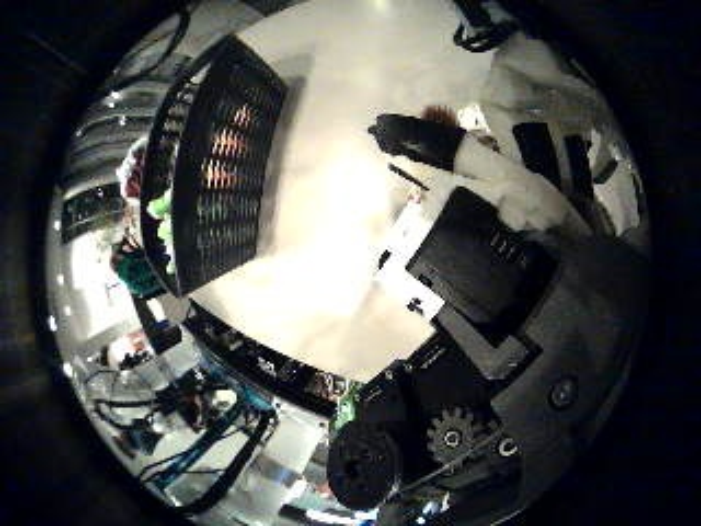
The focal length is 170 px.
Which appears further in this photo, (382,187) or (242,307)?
(242,307)

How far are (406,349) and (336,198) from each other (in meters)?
0.23

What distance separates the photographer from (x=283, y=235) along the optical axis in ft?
0.76

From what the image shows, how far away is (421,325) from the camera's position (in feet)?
0.66

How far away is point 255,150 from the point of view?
0.18 meters

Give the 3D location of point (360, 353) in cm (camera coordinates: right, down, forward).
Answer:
(2.0, 15.3, 24.4)

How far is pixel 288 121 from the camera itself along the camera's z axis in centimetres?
18.8

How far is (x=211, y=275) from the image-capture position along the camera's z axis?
17.9cm

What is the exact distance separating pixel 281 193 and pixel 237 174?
0.219 ft

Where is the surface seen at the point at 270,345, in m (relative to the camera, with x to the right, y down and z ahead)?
(-0.168, 0.187, 0.314)

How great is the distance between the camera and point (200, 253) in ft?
0.50

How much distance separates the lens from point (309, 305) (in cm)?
24.9

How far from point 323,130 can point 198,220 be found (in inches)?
7.33

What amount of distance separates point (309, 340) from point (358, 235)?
20.3 cm

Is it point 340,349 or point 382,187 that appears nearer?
point 382,187

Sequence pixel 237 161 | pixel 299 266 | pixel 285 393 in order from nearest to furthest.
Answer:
pixel 237 161, pixel 299 266, pixel 285 393

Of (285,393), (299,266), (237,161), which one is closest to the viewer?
(237,161)

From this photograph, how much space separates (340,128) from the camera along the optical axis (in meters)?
0.17

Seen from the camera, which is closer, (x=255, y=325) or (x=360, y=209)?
(x=360, y=209)

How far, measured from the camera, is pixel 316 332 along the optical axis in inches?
10.23

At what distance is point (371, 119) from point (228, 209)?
0.685 feet

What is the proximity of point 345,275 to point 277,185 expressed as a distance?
6.40 inches

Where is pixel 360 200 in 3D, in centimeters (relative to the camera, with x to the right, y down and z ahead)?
(1.5, -6.9, 18.9)
